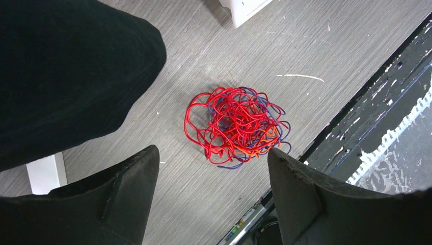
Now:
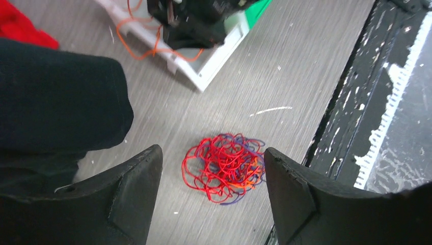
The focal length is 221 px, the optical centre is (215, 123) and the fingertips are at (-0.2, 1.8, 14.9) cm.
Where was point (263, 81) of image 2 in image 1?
[306, 39]
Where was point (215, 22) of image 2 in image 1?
out of view
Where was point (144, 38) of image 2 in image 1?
out of view
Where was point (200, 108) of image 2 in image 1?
[225, 48]
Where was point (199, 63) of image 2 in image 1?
out of view
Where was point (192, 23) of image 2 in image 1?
out of view
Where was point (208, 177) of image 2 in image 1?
[214, 133]
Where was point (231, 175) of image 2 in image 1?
[241, 138]
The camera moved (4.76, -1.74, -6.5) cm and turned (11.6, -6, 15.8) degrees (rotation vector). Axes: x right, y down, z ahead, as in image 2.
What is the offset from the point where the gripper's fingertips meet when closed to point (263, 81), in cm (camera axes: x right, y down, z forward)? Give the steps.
In image 1: (306, 39)
Lens distortion: small
With the camera's turn undone = (306, 39) rotated by (-11.6, 6, -15.8) degrees = (307, 60)
Shift in x = 307 - 263 = 44 px
Pixels from centre = 307 - 215 = 92 px
Depth = (focal length * move right - pixels from centre * move ahead) / shift = (221 * 4.76 - 92 * (-6.5)) / 44 = (1051.96 - (-598)) / 44 = 1649.96 / 44 = 37.5 cm
Right of the camera = (x - centre x) * depth / focal length = (263 - 215) * 37.5 / 221 = 8.1 cm
Down from the camera = (y - centre y) * depth / focal length = (81 - 123) * 37.5 / 221 = -7.1 cm
From the fingertips = (right, down, depth) - fingertips = (8.1, -7.1, 37.5) - (-0.2, 1.8, 14.9) = (8.3, -8.9, 22.6) cm
If I closed now, would that point be between the fingertips? no
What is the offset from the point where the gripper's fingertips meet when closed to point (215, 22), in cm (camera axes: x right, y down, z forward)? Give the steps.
In image 1: out of view, so can't triangulate
Depth by eye ~ 22.9 cm
Right of the camera = (x - centre x) * depth / focal length = (215 - 215) * 22.9 / 221 = 0.0 cm
Down from the camera = (y - centre y) * depth / focal length = (22 - 123) * 22.9 / 221 = -10.5 cm
From the fingertips = (right, down, depth) - fingertips = (0.0, -10.5, 22.9) - (-0.2, 1.8, 14.9) = (0.2, -12.3, 8.0) cm
If I closed now, would that point be between the fingertips? no
